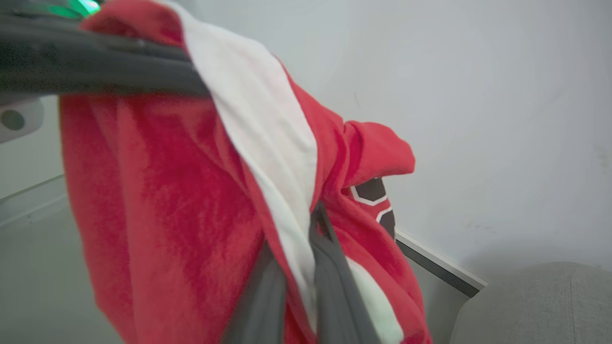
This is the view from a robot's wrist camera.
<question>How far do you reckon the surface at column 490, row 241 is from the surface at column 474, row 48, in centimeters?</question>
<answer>39.6</answer>
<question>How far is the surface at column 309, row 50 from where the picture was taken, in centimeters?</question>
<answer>58.6</answer>
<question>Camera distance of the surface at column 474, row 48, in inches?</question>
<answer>14.4</answer>
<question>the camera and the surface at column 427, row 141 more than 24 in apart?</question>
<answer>no</answer>
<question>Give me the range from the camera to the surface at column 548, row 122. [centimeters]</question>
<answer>34.4</answer>
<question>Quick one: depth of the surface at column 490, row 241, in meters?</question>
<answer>0.497</answer>
